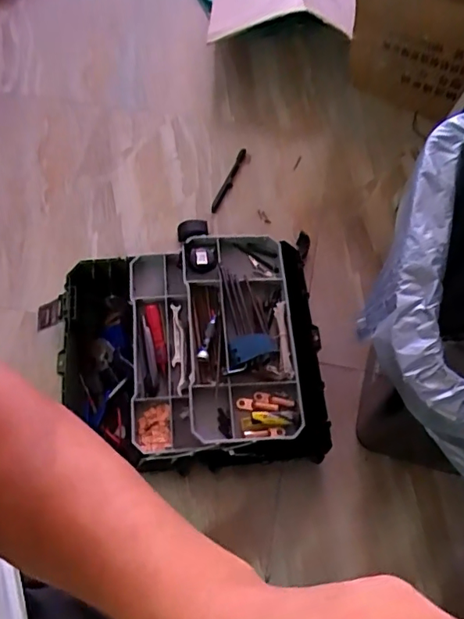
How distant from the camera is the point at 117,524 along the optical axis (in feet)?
0.722

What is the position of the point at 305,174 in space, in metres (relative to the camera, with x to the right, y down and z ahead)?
(0.173, -0.319, 1.245)

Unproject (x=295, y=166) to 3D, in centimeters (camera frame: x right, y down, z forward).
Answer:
(15.0, -33.6, 123.6)

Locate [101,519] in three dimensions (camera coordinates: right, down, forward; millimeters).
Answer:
(-57, 91, 222)

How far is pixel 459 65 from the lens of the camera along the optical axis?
1131mm

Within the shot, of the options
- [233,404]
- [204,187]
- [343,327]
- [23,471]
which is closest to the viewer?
[23,471]

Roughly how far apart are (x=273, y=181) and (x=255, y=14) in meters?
0.401

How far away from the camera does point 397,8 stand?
110.9cm

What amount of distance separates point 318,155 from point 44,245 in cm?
69.3

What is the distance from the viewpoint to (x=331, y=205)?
1242 mm

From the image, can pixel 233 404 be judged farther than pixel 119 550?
Yes

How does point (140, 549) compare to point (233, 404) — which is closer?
point (140, 549)

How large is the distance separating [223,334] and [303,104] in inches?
28.91

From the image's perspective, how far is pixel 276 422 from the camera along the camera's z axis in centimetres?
84.0

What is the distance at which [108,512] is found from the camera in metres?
0.226

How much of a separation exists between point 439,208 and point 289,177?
0.638 m

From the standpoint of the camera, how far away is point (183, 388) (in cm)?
92.7

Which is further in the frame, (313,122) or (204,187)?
(313,122)

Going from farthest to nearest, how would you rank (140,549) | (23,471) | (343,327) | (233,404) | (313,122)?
(313,122)
(343,327)
(233,404)
(23,471)
(140,549)

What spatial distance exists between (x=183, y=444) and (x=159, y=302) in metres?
0.274

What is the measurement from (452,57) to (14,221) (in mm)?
1039

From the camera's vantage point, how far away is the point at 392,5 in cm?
110.6

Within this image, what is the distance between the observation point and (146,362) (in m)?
0.958
